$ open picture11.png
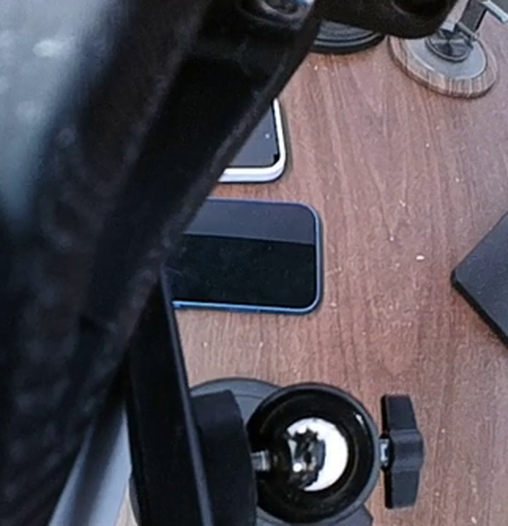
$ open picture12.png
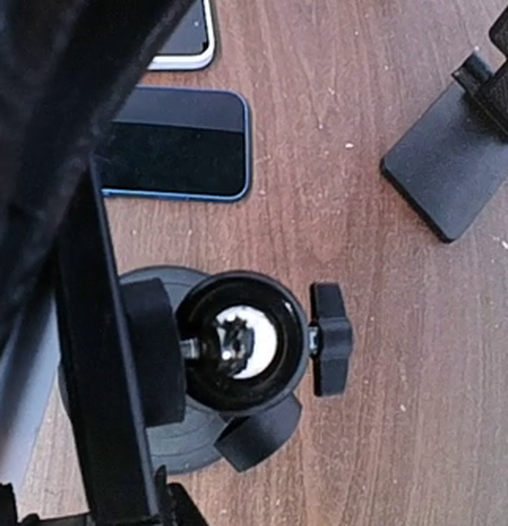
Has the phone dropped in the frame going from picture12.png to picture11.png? Yes
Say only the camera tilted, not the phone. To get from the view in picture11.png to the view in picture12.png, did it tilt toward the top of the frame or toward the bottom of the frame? Toward the bottom of the frame
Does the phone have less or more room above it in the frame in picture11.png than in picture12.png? More
